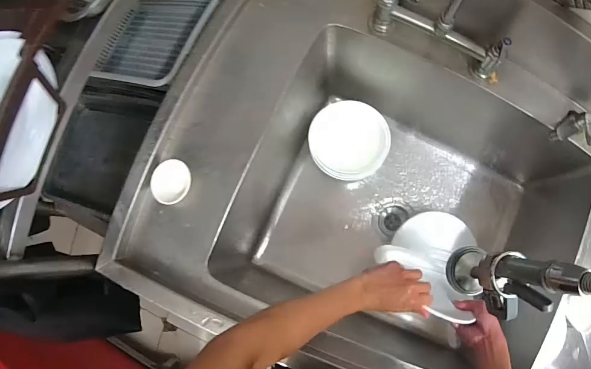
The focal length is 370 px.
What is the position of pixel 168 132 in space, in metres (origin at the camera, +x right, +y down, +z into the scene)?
(-0.229, -0.101, 0.641)

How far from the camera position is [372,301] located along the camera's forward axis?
1.741 ft

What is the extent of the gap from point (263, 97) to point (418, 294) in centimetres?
43.3

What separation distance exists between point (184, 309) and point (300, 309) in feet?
0.72

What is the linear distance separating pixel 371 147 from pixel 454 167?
27.6 centimetres

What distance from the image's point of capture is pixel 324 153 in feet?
2.88

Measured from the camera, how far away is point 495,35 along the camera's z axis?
576 mm

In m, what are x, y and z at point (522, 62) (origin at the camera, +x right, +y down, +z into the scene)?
(0.412, -0.256, 0.586)

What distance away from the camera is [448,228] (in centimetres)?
85.9

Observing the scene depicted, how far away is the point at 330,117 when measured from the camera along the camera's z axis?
88.8 centimetres

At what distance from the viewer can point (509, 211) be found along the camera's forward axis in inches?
35.30

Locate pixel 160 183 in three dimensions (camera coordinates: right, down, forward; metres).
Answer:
(-0.231, -0.010, 0.611)

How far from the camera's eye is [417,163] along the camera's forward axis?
3.233 ft

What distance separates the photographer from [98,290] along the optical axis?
624 mm

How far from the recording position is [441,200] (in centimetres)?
95.7
